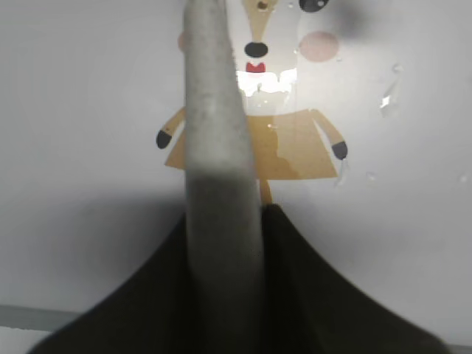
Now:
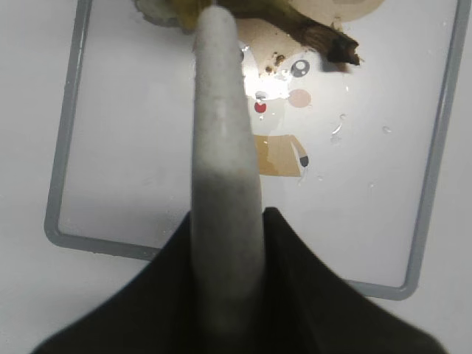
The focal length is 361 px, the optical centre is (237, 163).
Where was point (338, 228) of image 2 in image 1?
[411, 255]
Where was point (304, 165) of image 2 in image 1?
[342, 157]
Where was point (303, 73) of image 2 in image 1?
[320, 4]
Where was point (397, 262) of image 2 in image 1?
out of view
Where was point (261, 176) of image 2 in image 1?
[271, 182]
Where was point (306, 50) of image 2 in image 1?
out of view
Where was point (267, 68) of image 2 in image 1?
[260, 5]
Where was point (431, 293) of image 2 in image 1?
out of view
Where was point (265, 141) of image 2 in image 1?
[269, 124]
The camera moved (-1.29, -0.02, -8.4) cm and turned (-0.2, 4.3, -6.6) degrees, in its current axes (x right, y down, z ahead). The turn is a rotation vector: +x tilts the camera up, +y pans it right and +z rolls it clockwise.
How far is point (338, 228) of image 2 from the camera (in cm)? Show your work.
Same point in image 1: (411, 255)
Lens distortion: small
Without the rotation = (411, 255) rotated by (0.2, -4.3, 6.6) degrees = (368, 268)
Shift in y = 268 - 228 = 40 px
Pixels from centre = 268 - 163 = 105 px
Depth = (focal length * move down - pixels from centre * move ahead) / shift = (361 * (-0.02) - 105 * (-8.4)) / 40 = (-7.22 - (-882)) / 40 = 874.78 / 40 = 21.9 cm
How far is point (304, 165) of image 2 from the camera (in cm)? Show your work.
Same point in image 1: (342, 157)
Lens distortion: small
Without the rotation = (342, 157) rotated by (0.2, -4.3, 6.6) degrees = (313, 166)
Shift in x = 313 - 304 = 9 px, too small to triangulate
Depth by eye: about 21.7 cm
